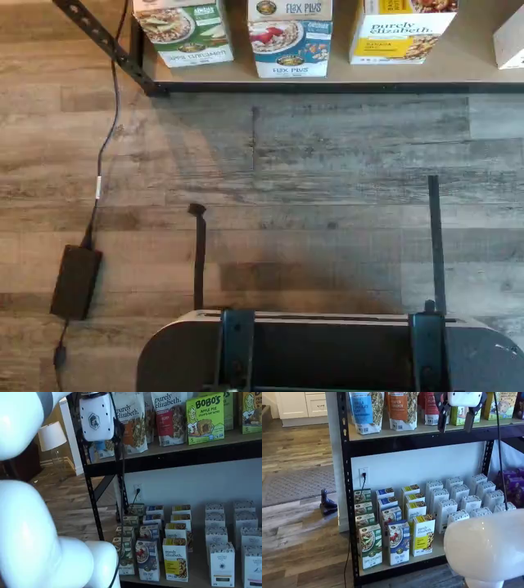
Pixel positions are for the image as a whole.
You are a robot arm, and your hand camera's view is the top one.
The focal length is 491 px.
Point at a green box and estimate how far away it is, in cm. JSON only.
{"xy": [186, 32], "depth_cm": 79.3}
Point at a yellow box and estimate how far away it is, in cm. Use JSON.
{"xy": [401, 28], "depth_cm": 75.8}
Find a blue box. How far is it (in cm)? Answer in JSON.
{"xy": [291, 37], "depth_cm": 76.7}
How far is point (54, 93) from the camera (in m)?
1.04
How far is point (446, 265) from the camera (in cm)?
94.8
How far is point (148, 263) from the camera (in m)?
0.99
